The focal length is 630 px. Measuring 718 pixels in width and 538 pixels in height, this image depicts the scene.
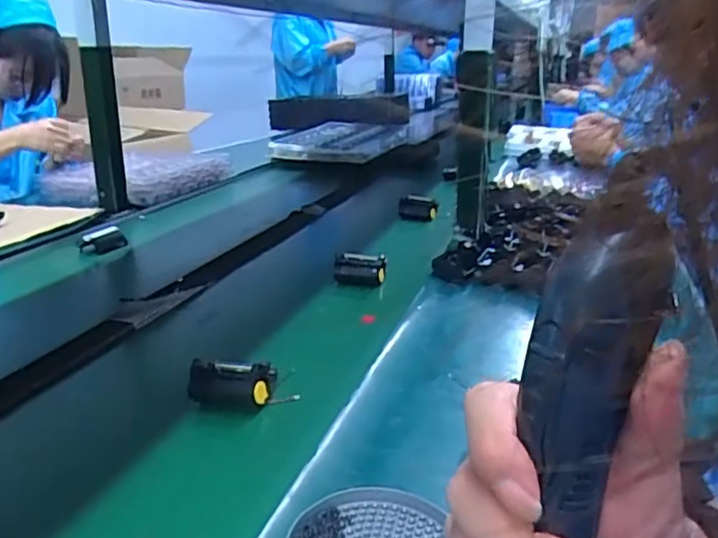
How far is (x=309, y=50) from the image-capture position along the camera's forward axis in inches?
95.73

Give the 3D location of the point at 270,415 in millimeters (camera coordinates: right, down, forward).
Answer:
(-80, 131, 565)

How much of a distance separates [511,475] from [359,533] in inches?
9.04

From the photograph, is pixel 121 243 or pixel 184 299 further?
pixel 121 243

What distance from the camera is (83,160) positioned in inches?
60.44

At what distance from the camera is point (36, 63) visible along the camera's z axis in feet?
4.678

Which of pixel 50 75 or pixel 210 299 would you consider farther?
pixel 50 75

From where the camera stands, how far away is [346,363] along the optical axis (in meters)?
0.665

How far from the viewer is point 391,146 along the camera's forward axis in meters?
1.794

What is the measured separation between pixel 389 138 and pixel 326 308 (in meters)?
1.103

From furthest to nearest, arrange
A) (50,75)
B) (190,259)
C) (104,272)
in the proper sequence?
(50,75), (190,259), (104,272)

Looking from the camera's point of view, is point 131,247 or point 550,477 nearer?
point 550,477

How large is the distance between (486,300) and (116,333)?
449 millimetres

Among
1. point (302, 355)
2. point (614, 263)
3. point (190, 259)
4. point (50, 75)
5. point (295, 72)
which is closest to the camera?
point (614, 263)

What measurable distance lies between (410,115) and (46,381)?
2.104m

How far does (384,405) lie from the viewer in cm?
56.3

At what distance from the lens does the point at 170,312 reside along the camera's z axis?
2.569 feet

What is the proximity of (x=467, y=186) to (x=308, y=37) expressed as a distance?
1.496 m

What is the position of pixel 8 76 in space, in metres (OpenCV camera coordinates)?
(-0.776, -0.427, 1.398)

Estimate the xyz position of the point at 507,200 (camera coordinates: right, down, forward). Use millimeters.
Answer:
(271, -125, 1151)

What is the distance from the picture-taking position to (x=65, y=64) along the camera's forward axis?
1.470 metres

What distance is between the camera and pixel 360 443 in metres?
0.513

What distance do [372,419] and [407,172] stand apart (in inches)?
52.04
